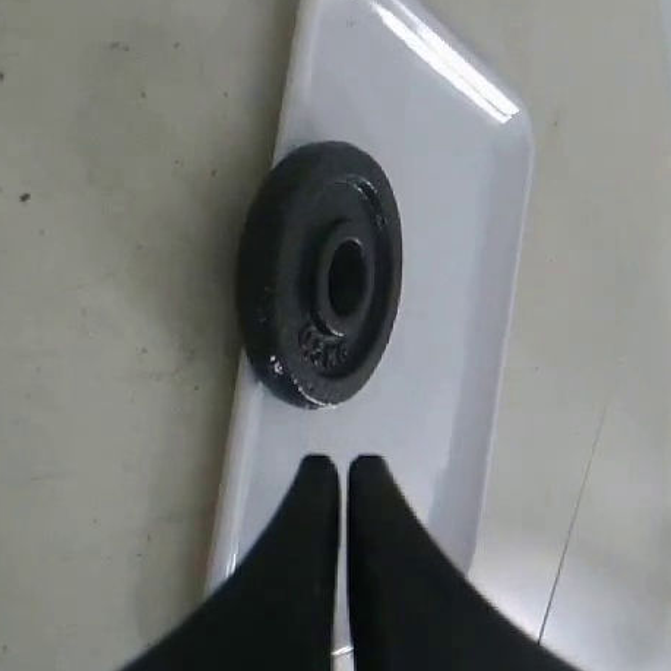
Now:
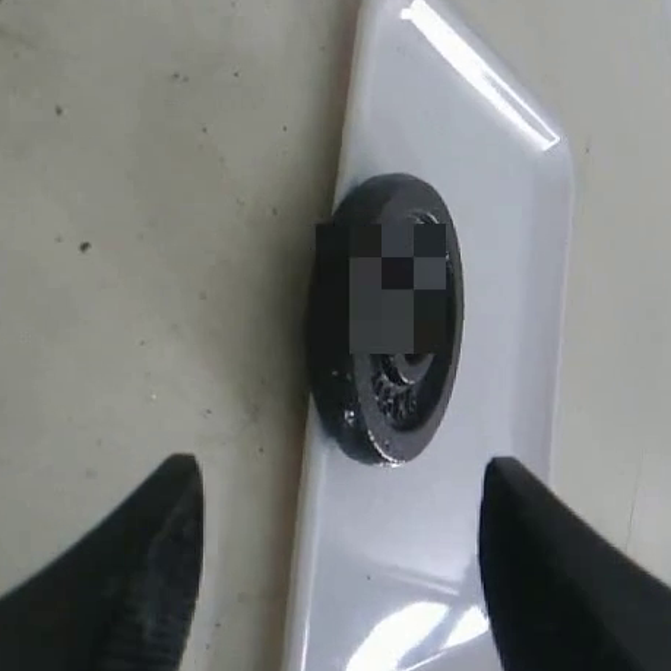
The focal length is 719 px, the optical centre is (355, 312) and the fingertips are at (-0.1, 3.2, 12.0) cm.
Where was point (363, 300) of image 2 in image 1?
[289, 256]
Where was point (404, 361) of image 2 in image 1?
[333, 315]
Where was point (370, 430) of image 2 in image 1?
[293, 374]
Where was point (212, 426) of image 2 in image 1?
[147, 363]
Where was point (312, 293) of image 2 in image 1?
[242, 247]
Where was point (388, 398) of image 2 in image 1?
[316, 347]
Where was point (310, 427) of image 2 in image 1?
[241, 370]
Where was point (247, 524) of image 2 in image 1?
[179, 452]
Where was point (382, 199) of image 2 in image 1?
[313, 163]
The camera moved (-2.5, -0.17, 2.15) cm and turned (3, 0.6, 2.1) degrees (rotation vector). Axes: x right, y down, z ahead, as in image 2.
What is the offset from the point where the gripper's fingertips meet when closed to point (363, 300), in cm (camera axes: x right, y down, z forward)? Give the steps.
Match in image 1: (289, 256)
Lens distortion: small
Corrected for the turn = (289, 256) rotated by (-3, -0.6, -2.1) degrees = (280, 296)
Parallax in x = 280 − 363 = -83 px
Pixels from centre = 280 − 355 = -75 px
Depth = (focal length × move right − pixels from centre × move ahead) ÷ parallax = (719 × (-2.5) − (-75) × 2.15) ÷ (-83) = (-1797.5 − (-161.25)) ÷ (-83) = -1636.25 ÷ (-83) = 19.7 cm
Right of the camera = (x − centre x) × depth ÷ focal length = (363 − 355) × 19.7 ÷ 719 = 0.2 cm
Down from the camera = (y − centre y) × depth ÷ focal length = (300 − 312) × 19.7 ÷ 719 = -0.3 cm
Offset = (right, down, depth) − fingertips = (0.2, -0.3, 19.7) − (-0.1, 3.2, 12.0) = (0.3, -3.5, 7.7) cm
Between the fingers? no
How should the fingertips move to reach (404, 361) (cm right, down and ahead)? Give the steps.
Match in image 1: (333, 315)
Lens distortion: small
Corrected for the turn = (333, 315) rotated by (-3, -0.6, -2.1) degrees = (326, 354)
Parallax in x = 326 − 404 = -78 px
Pixels from centre = 326 − 355 = -29 px
Depth = (focal length × move right − pixels from centre × move ahead) ÷ parallax = (719 × (-2.5) − (-29) × 2.15) ÷ (-78) = (-1797.5 − (-62.35)) ÷ (-78) = -1735.15 ÷ (-78) = 22.2 cm
Right of the camera = (x − centre x) × depth ÷ focal length = (404 − 355) × 22.2 ÷ 719 = 1.5 cm
Down from the camera = (y − centre y) × depth ÷ focal length = (361 − 312) × 22.2 ÷ 719 = 1.5 cm
Offset = (right, down, depth) − fingertips = (1.5, 1.5, 22.2) − (-0.1, 3.2, 12.0) = (1.6, -1.7, 10.2) cm
Between the fingers? no
